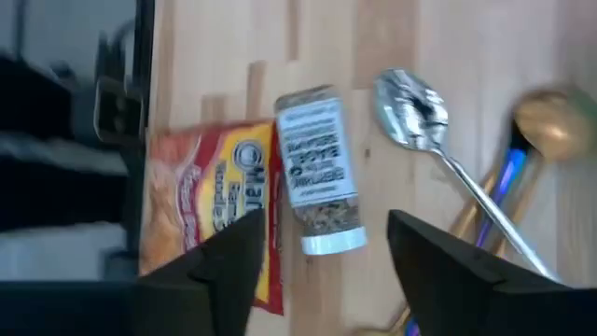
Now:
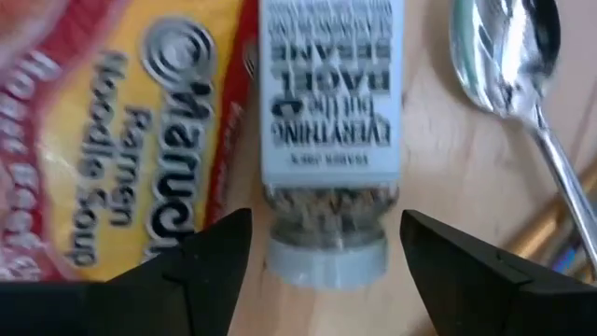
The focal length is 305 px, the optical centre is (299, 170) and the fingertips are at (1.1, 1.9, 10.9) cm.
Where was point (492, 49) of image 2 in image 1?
[401, 119]
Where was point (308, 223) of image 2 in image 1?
[316, 222]
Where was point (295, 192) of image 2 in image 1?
[307, 210]
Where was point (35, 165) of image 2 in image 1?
[195, 215]
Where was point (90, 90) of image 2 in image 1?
[214, 178]
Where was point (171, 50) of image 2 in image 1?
[244, 155]
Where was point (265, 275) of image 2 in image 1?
[309, 267]
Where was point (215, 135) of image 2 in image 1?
[269, 189]
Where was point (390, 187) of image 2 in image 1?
[349, 200]
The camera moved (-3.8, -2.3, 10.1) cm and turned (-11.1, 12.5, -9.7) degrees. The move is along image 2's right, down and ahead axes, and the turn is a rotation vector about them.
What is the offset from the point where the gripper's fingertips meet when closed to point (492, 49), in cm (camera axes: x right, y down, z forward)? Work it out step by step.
In image 1: (401, 119)
Lens distortion: small
With the camera's turn undone = (401, 119) rotated by (11.1, -12.5, 9.7) degrees = (346, 73)
Shift in x = 346 − 492 = -146 px
Pixels from centre = 346 − 299 = 47 px
Depth = (focal length × move right − pixels from centre × move ahead) ÷ shift = (305 × (-3.8) − 47 × 10.1) ÷ (-146) = (-1159 − 474.7) ÷ (-146) = -1633.7 ÷ (-146) = 11.2 cm
Right of the camera = (x − centre x) × depth ÷ focal length = (492 − 299) × 11.2 ÷ 305 = 7.1 cm
Down from the camera = (y − centre y) × depth ÷ focal length = (49 − 170) × 11.2 ÷ 305 = -4.4 cm
Offset = (right, down, depth) − fingertips = (7.1, -4.4, 11.2) − (1.1, 1.9, 10.9) = (6.0, -6.3, 0.3) cm
Between the fingers? no
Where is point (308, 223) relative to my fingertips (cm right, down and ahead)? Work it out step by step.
In image 1: (316, 222)
Lens distortion: small
With the camera's turn undone = (316, 222) rotated by (11.1, -12.5, 9.7) degrees = (245, 159)
Shift in y = 159 − 223 = -64 px
Pixels from centre = 159 − 170 = -11 px
Depth = (focal length × move down − pixels from centre × move ahead) ÷ shift = (305 × (-2.3) − (-11) × 10.1) ÷ (-64) = (-701.5 − (-111.1)) ÷ (-64) = -590.4 ÷ (-64) = 9.2 cm
Right of the camera = (x − centre x) × depth ÷ focal length = (308 − 299) × 9.2 ÷ 305 = 0.3 cm
Down from the camera = (y − centre y) × depth ÷ focal length = (223 − 170) × 9.2 ÷ 305 = 1.6 cm
Offset = (right, down, depth) − fingertips = (0.3, 1.6, 9.2) − (1.1, 1.9, 10.9) = (-0.8, -0.3, -1.7) cm
Between the fingers? yes
